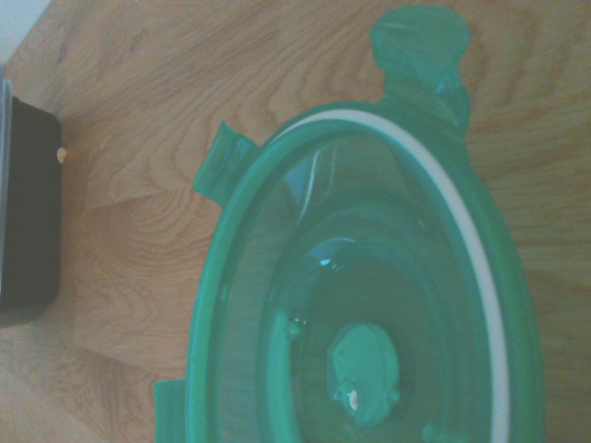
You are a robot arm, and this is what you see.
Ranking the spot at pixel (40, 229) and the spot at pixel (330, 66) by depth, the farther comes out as the spot at pixel (40, 229).
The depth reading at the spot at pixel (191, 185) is 295 millimeters.
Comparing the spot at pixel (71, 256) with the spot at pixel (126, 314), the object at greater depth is the spot at pixel (71, 256).
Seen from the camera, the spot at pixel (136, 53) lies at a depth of 373 millimeters.
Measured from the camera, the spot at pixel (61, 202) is 476 millimeters away.
